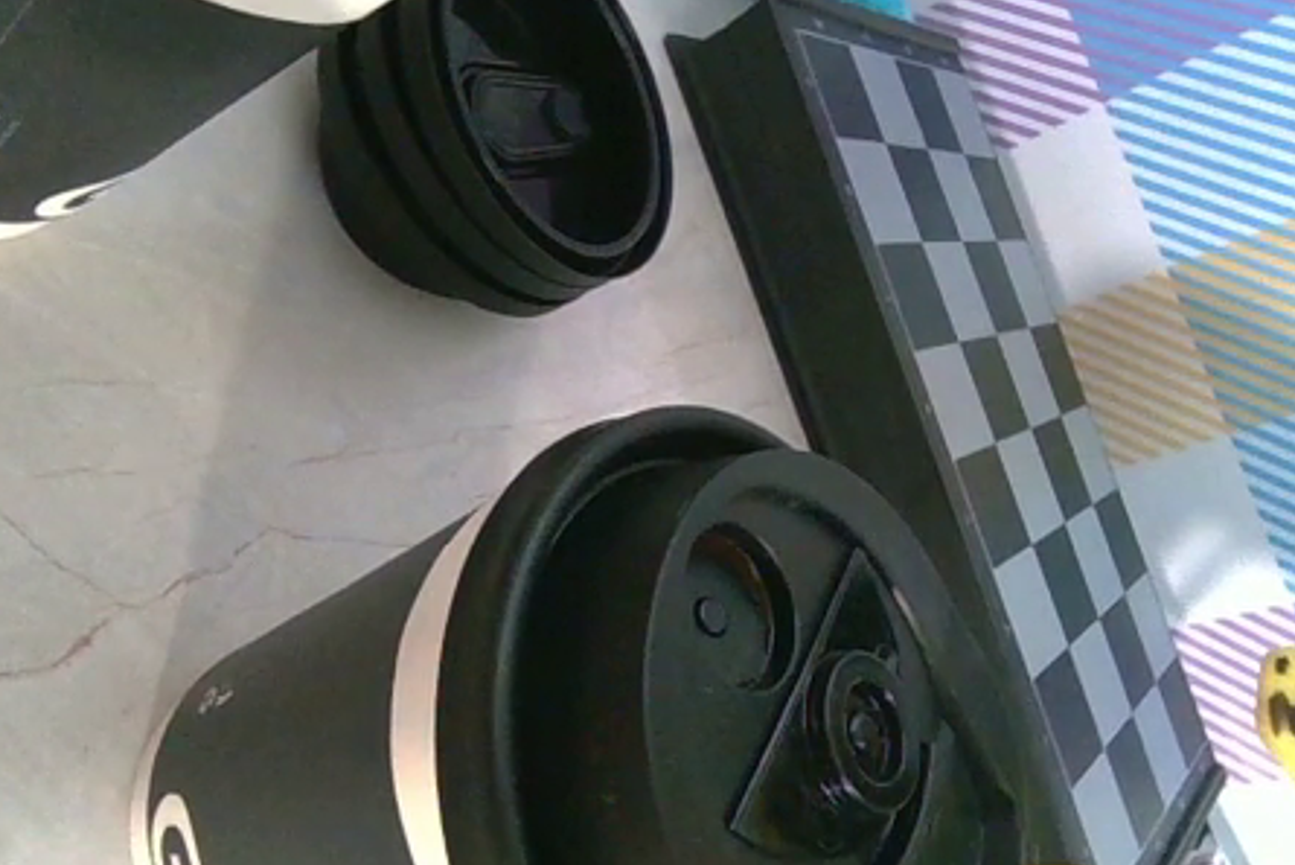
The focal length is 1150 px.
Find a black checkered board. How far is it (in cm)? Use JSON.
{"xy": [1081, 601], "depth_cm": 43.9}
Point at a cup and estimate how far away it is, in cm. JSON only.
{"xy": [621, 787], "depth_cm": 11.0}
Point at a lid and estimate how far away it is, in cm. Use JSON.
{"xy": [737, 747], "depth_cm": 12.1}
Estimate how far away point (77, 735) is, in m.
0.195
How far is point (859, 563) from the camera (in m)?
0.146
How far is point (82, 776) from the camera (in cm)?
19.4
